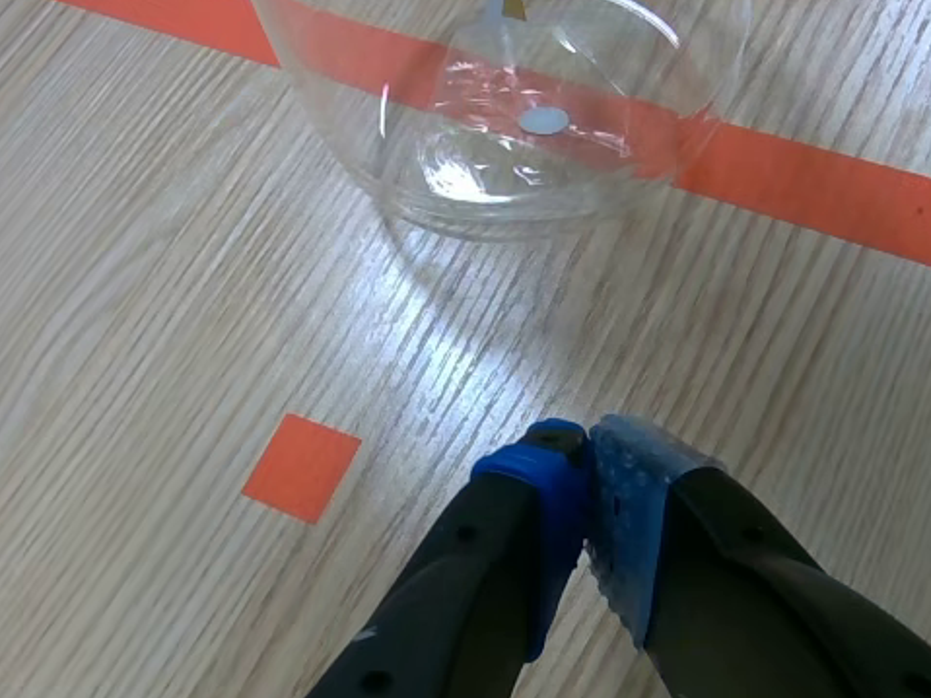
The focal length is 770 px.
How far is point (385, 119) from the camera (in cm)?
18.8
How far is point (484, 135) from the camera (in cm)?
17.9
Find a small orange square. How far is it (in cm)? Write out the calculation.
Location: (300, 465)
Edge pixels: (278, 510), (324, 426)
Size in the image = sqrt((324 - 278)^2 + (510 - 426)^2) = 96 px
True size ≈ 2.0 cm
Distance = focal length * true size / size in the image = 770 * 2.0 / 96 = 16.0 cm
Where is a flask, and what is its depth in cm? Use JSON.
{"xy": [500, 98], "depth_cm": 18.3}
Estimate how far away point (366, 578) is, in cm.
14.7
